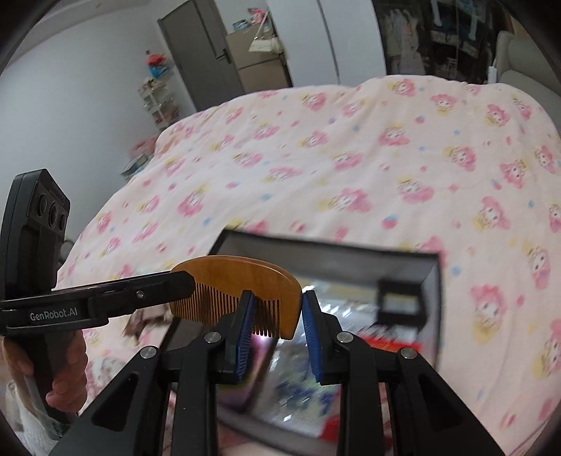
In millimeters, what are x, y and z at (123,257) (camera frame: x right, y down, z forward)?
(-410, 46, 470)

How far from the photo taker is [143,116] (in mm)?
1800

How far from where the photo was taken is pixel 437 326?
0.529 feet

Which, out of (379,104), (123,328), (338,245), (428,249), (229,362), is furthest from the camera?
(379,104)

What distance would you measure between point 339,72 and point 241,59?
0.88 meters

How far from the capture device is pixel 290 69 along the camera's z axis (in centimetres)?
136.1

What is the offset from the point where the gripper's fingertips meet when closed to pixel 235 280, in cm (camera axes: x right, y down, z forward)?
(-2.9, -0.9, 1.2)

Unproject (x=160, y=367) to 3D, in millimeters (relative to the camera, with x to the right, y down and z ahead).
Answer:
(-44, 48, 63)

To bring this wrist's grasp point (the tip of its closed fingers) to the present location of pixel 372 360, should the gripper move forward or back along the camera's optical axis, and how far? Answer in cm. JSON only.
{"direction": "back", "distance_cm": 6.6}

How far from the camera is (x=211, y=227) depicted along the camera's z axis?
45.5 cm

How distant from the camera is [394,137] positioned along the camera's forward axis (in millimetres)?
482

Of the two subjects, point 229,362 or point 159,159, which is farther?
point 159,159

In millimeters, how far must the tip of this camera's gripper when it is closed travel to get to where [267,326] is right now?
19

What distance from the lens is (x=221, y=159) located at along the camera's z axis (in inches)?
24.25

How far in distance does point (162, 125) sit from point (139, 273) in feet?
7.62

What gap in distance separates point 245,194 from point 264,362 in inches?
13.82

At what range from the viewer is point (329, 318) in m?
0.10

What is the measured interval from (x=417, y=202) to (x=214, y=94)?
8.917 feet

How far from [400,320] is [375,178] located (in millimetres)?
323

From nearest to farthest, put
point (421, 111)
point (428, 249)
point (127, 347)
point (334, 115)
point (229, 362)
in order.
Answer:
point (229, 362) → point (428, 249) → point (127, 347) → point (421, 111) → point (334, 115)

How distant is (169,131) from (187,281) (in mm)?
1176

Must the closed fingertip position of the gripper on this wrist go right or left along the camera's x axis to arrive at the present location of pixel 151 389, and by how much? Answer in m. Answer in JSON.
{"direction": "left", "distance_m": 0.042}

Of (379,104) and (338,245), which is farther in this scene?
(379,104)

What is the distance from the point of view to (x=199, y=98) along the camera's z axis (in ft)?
7.44

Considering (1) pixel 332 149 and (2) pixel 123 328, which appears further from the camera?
(1) pixel 332 149

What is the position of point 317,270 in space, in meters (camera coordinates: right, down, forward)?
(0.057, 0.044, 0.307)

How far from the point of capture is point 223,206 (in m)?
0.47
